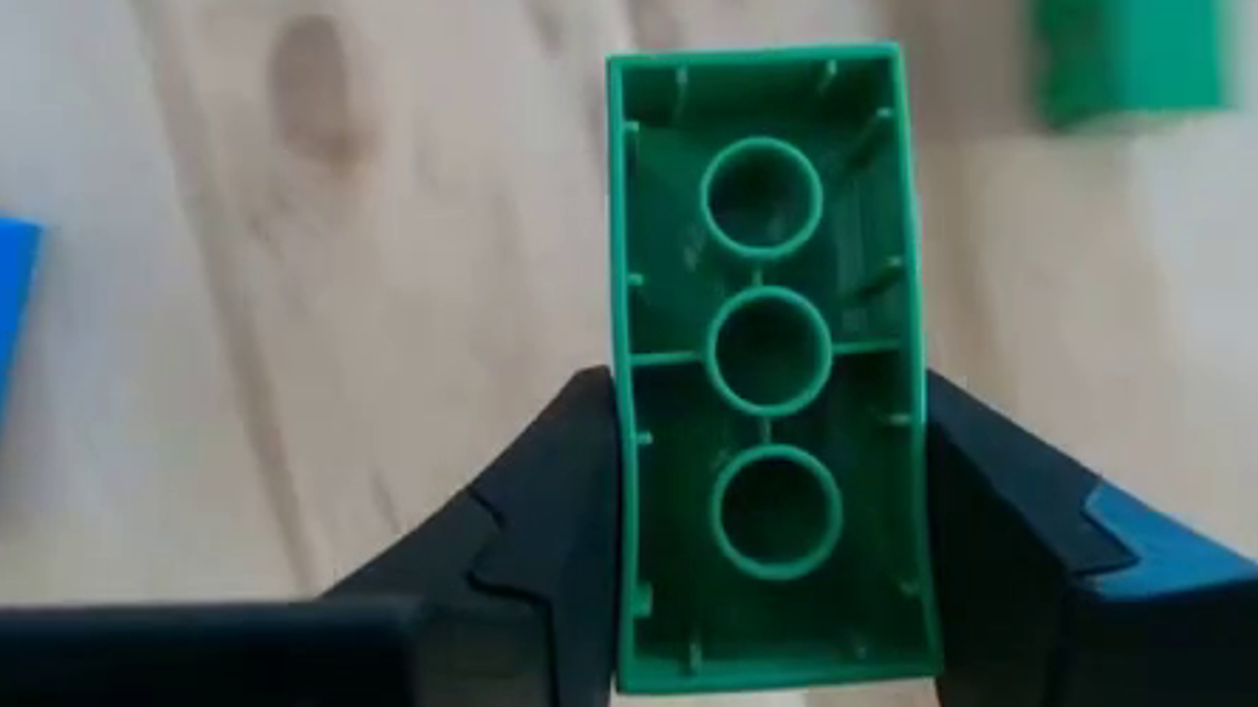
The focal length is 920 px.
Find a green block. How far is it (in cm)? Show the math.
Position in the image: (767, 267)
Opposite edges: (753, 52), (780, 685)
Size in pixels = √((780 − 753)² + (685 − 52)²) = 634 px
Physical size ≈ 6.2 cm
Depth = focal length × physical size ÷ size in pixels = 920 × 6.2 ÷ 634 = 9.0 cm
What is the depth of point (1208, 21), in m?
0.149
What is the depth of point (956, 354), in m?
0.180
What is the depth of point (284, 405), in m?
0.181
